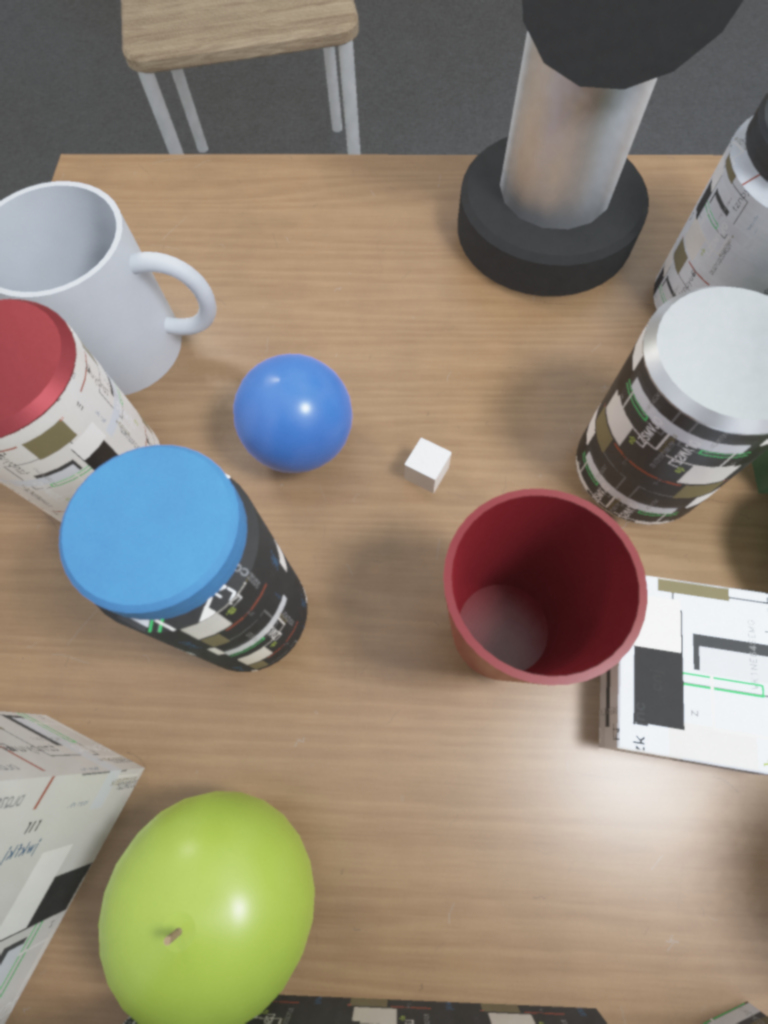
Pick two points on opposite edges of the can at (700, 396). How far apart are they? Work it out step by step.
Actual size ≈ 12.3 cm
Edges: (628, 520), (761, 294)
Apparent size = sqrt((761 - 628)^2 + (520 - 294)^2) = 262 px
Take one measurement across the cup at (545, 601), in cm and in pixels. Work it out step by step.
Actual size ≈ 7.4 cm
Edges: (545, 489), (545, 684)
Apparent size = 684 - 489 = 195 px
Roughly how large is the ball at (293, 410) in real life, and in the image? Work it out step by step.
Actual size ≈ 6.1 cm
Edges: (293, 354), (293, 472)
Apparent size = 472 - 354 = 118 px
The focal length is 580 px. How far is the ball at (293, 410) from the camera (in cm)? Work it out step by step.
Distance from the camera = focal length * actual size / apparent size = 580 * 6.1 / 118 = 30.0 cm
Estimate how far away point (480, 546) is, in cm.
25.8
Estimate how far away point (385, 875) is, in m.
0.269
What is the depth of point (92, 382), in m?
0.265
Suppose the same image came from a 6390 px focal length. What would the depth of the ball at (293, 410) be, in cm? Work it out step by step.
Distance from the camera = focal length * actual size / apparent size = 6390 * 6.1 / 118 = 330.3 cm
